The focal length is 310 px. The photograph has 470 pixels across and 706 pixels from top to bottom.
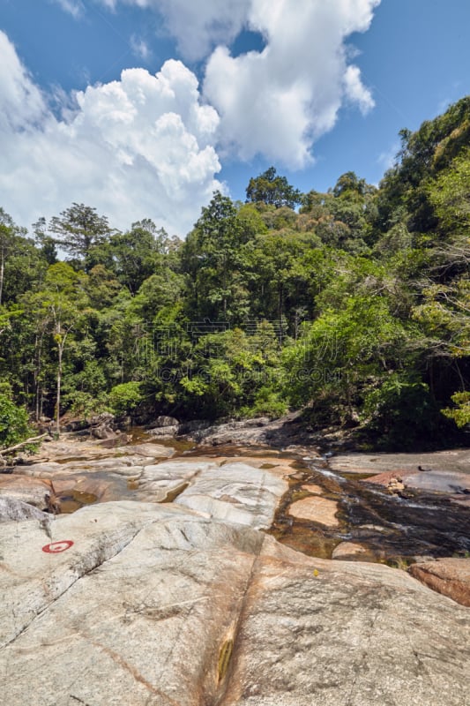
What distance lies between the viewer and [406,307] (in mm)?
15750

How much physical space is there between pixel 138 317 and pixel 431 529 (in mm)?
31235

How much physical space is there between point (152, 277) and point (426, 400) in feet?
100.0

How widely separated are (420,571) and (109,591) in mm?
4497

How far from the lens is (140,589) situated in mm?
3771

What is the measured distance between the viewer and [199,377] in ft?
81.8

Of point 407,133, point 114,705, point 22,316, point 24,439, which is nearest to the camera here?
point 114,705

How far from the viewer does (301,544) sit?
21.8 feet

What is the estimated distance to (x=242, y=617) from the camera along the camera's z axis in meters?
3.54

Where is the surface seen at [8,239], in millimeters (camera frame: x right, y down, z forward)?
(-21851, -10926, 29969)

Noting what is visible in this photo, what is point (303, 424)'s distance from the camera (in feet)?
71.1

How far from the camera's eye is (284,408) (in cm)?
2445

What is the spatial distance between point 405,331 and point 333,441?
23.8 feet

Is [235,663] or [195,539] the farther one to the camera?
[195,539]

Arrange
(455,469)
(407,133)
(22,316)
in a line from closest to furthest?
1. (455,469)
2. (22,316)
3. (407,133)

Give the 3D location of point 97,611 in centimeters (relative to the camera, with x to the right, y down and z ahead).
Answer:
(-148, 277, 334)

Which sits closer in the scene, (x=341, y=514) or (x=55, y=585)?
(x=55, y=585)

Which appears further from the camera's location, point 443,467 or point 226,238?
point 226,238

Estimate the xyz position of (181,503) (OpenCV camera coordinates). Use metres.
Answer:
(-1.41, 3.94, 8.14)

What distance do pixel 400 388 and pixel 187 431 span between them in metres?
16.8

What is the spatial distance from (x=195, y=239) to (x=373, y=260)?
1729cm

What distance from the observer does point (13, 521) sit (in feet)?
17.8

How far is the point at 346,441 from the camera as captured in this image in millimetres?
17422
